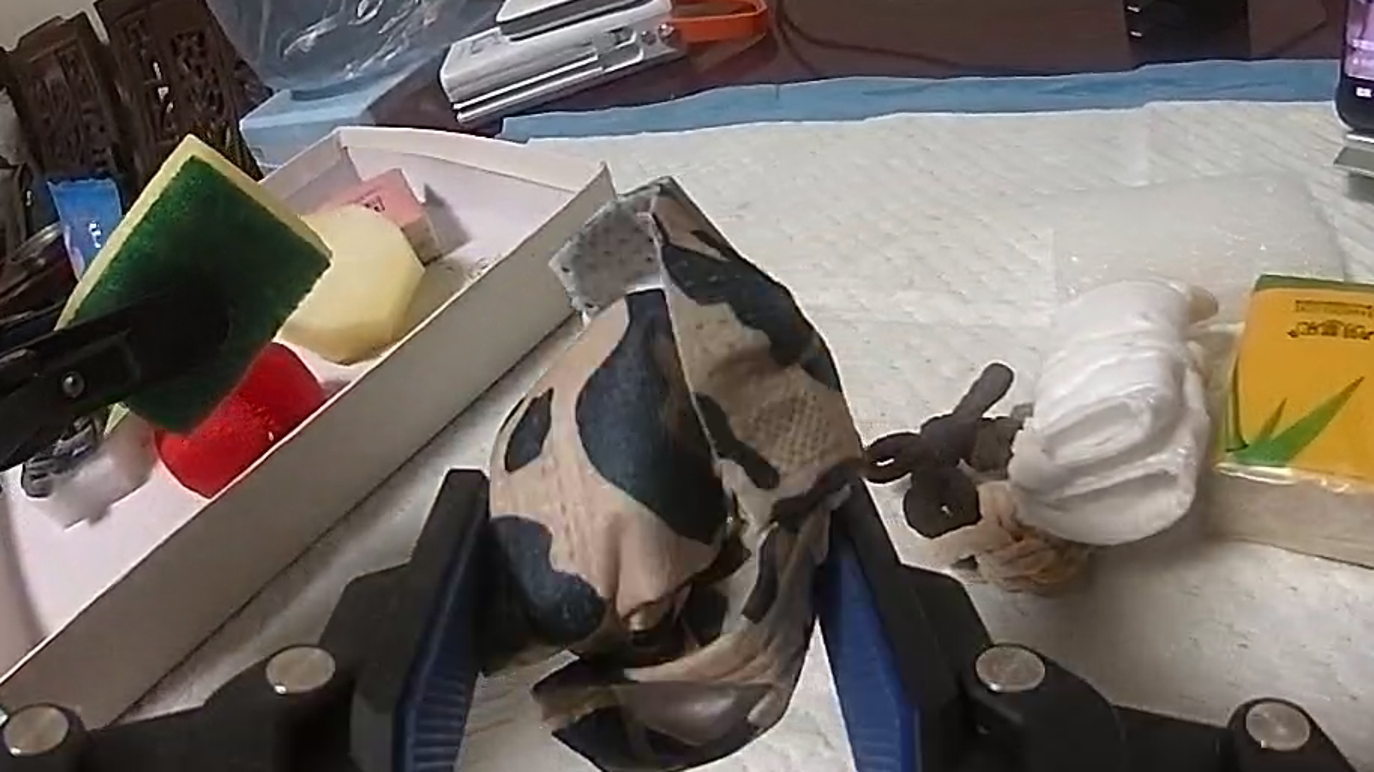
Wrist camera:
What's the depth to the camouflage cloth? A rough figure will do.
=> The camera is 96 millimetres from the camouflage cloth.
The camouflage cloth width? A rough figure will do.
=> roughly 40 millimetres
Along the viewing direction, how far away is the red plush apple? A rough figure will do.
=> Roughly 312 millimetres.
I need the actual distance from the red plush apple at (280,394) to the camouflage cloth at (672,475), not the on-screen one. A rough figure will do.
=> Close to 257 millimetres.
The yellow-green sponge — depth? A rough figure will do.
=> The yellow-green sponge sits about 182 millimetres away.
